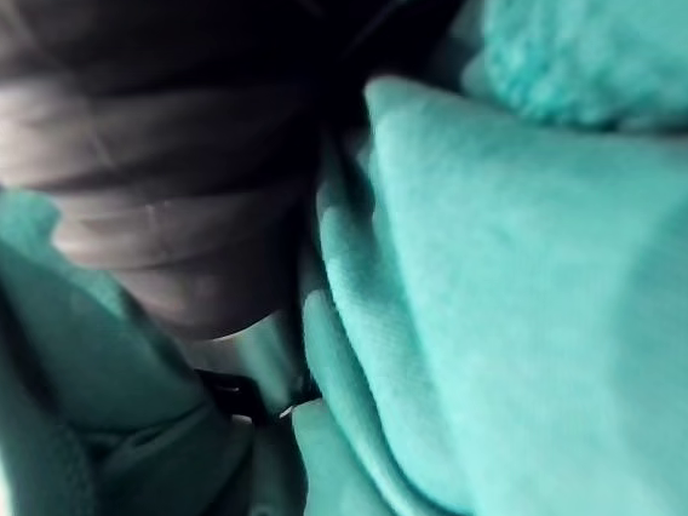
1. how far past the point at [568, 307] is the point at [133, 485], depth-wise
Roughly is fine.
2 in
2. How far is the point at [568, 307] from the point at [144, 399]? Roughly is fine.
3 in
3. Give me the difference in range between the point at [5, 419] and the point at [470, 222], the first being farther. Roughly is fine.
1 in
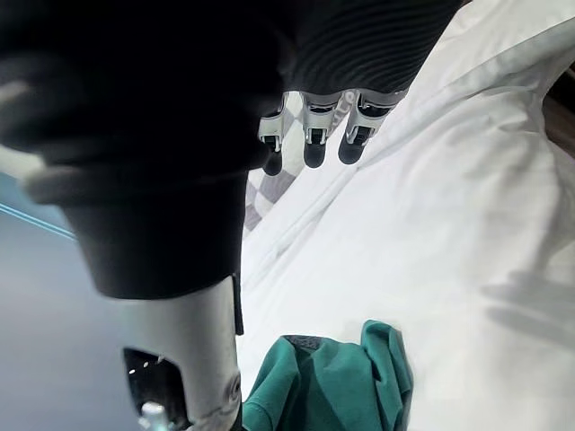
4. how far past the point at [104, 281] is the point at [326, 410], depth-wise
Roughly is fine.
5 in
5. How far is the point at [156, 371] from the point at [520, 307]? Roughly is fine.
7 in
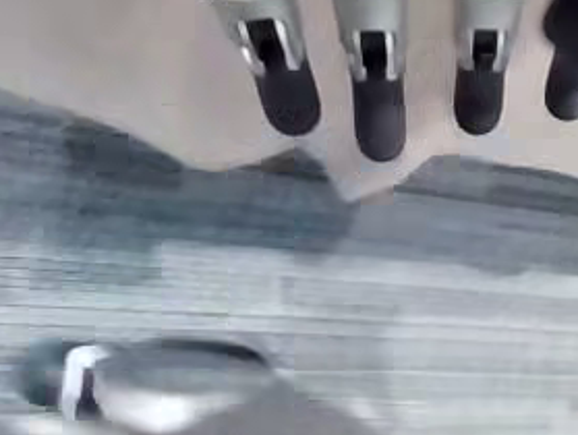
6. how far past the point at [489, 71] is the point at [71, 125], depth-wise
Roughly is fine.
18 in
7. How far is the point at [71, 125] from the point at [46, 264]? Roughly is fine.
5 in
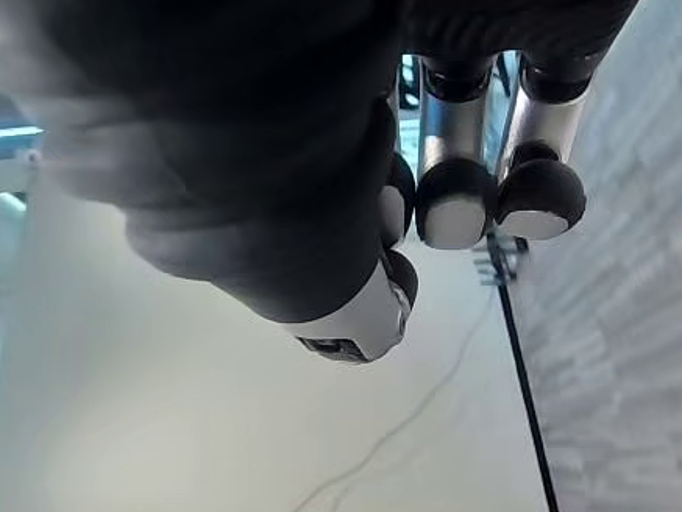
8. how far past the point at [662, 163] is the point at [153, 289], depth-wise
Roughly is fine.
53 in
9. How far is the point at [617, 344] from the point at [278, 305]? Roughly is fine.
64 in
